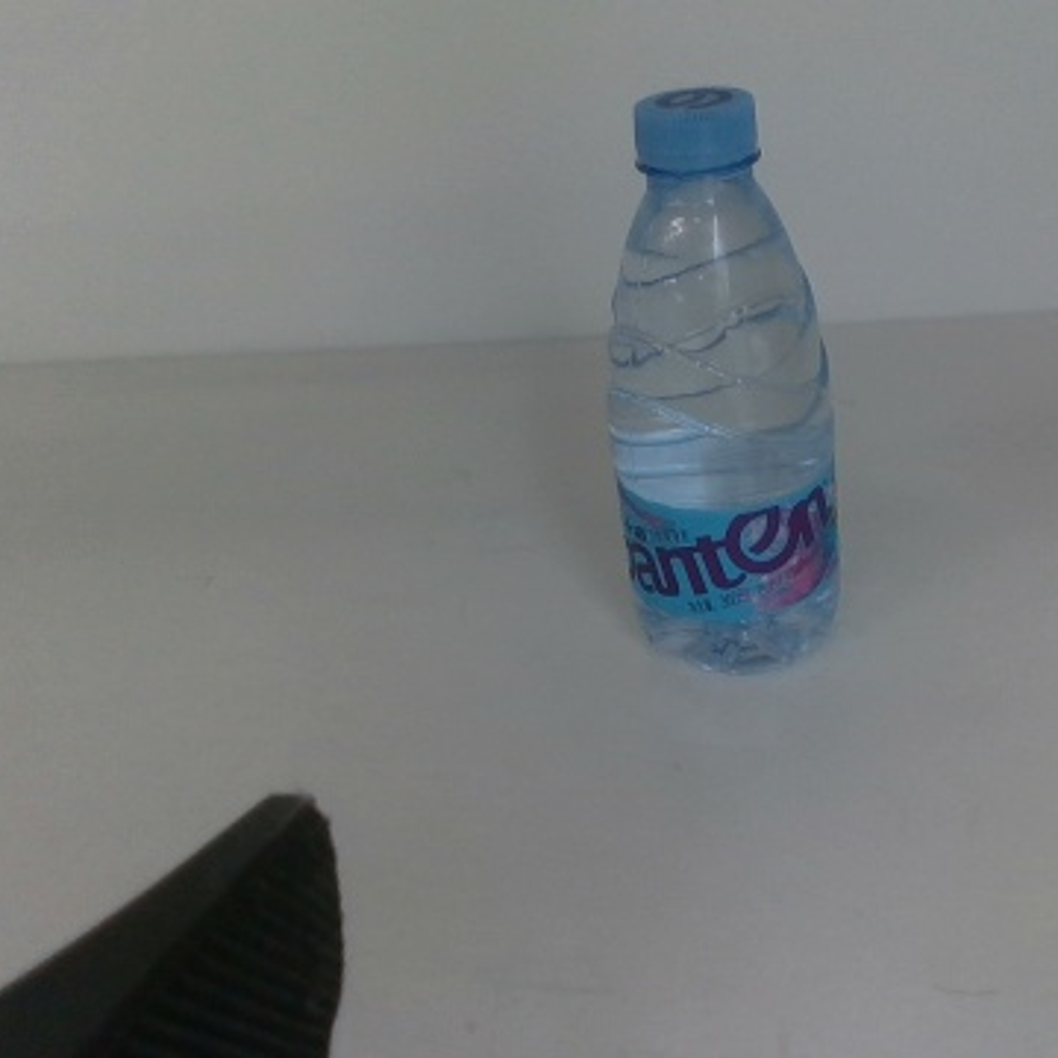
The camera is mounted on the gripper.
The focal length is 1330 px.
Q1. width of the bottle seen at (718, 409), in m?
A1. I'd put it at 0.061 m.

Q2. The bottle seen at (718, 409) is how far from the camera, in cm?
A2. The bottle seen at (718, 409) sits about 35.6 cm away.

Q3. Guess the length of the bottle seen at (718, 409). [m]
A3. Approximately 0.168 m.

